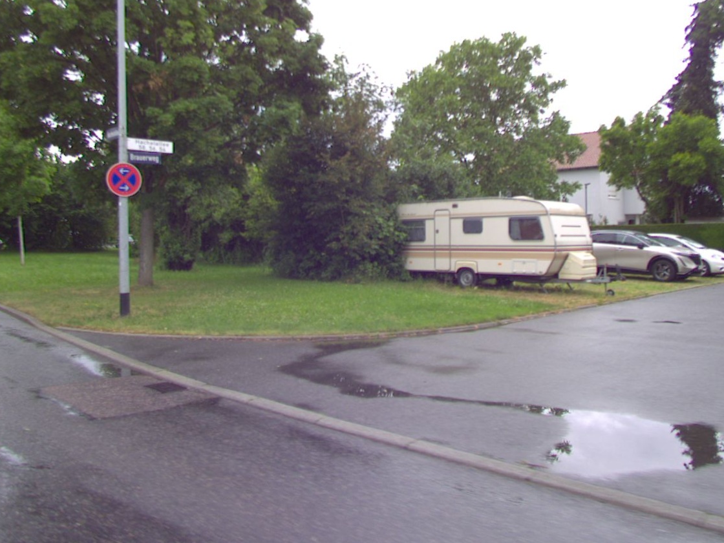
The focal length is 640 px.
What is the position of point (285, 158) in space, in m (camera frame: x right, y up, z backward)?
(-2.35, 3.38, -19.60)

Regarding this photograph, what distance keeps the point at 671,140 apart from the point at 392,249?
2197cm

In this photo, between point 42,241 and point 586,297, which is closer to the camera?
point 586,297

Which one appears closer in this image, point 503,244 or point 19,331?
point 19,331

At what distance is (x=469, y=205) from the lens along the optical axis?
1737 cm

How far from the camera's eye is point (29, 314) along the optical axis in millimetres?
12792

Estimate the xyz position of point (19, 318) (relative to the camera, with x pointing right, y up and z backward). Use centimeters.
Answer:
(-659, -87, -1251)

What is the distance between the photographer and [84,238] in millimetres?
52488

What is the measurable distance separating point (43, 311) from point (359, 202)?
8282 mm

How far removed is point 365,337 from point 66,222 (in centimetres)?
4983

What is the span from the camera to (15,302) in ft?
48.7

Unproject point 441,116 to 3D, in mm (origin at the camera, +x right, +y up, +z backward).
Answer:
(3728, 7106, -30106)

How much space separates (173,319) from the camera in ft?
37.4

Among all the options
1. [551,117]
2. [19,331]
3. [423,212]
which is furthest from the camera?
[551,117]

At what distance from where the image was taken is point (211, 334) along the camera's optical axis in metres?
10.1

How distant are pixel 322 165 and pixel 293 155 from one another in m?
1.29

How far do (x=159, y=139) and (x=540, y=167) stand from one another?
19.0 meters

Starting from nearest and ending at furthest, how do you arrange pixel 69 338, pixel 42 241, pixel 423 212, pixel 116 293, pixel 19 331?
1. pixel 69 338
2. pixel 19 331
3. pixel 116 293
4. pixel 423 212
5. pixel 42 241

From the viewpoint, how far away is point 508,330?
413 inches

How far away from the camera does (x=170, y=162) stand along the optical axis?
44.9ft

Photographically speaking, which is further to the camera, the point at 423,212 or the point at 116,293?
the point at 423,212

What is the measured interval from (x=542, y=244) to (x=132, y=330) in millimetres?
9957

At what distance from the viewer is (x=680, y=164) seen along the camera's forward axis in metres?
32.9
